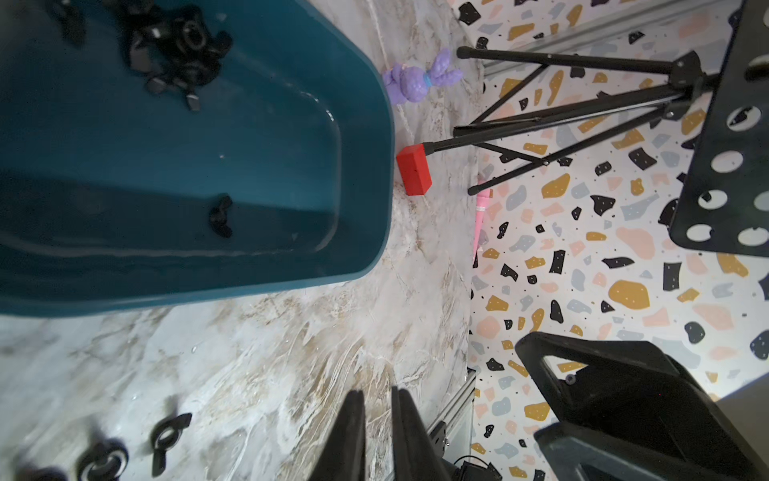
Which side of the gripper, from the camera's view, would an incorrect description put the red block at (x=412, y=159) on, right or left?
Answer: left
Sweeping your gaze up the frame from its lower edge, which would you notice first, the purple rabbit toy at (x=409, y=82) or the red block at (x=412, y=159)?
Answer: the red block
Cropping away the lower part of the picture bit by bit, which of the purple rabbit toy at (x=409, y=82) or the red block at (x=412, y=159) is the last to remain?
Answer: the purple rabbit toy
